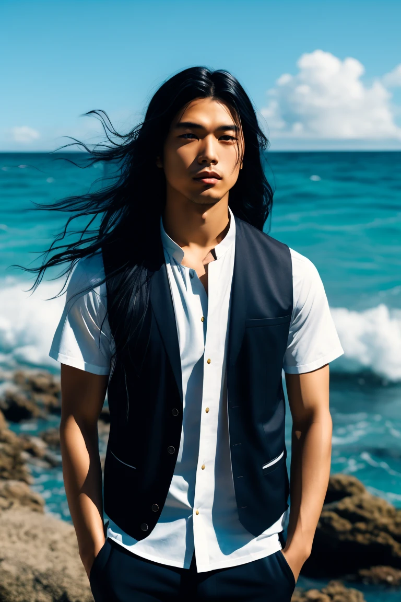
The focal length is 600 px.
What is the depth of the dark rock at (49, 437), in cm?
720.7
